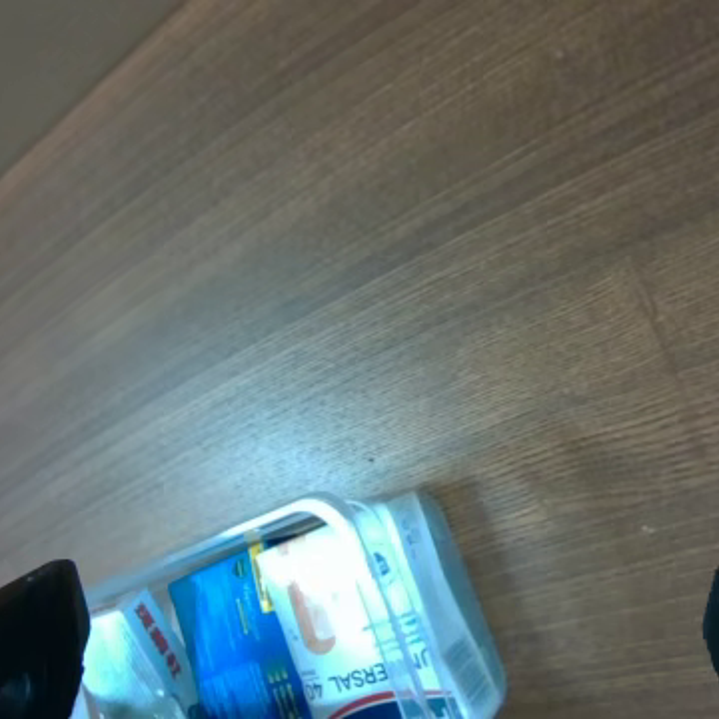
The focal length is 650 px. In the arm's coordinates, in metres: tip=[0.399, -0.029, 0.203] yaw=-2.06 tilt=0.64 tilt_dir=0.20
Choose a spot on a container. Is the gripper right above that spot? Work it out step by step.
Container: pixel (360, 552)
Spot straight below the gripper: (622, 461)
Gap right in the picture ≈ -0.107 m
Gap up in the picture ≈ -0.041 m
Picture right, in the arm's axes = (cos(yaw), sin(yaw)) = (cos(-2.06), sin(-2.06)) = (-0.470, -0.883)
Picture up, in the arm's axes = (-sin(yaw), cos(yaw)) = (0.883, -0.470)
Move = gap right × picture right + gap up × picture up = -0.107 × (-0.470, -0.883) + (-0.041) × (0.883, -0.470) = (0.014, 0.114) m
Goal = tip + move = (0.399, -0.029) + (0.014, 0.114) = (0.413, 0.085) m
Distance to move = √(0.014² + 0.114²) = 0.115 m
Lined up (within 0.02 m)? 0.115 ≥ 0.02, so no
